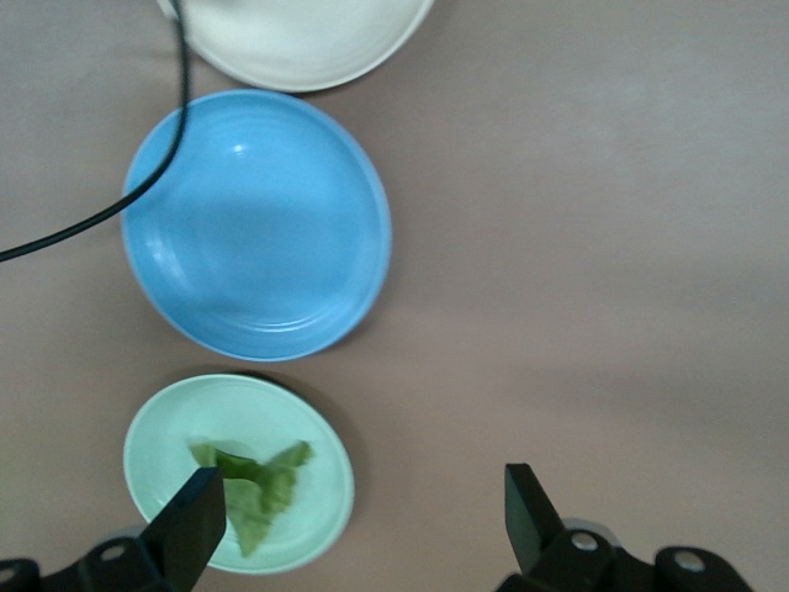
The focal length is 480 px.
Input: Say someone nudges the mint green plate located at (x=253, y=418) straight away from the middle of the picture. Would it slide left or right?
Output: Left
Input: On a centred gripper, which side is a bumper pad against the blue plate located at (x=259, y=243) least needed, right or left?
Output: Right
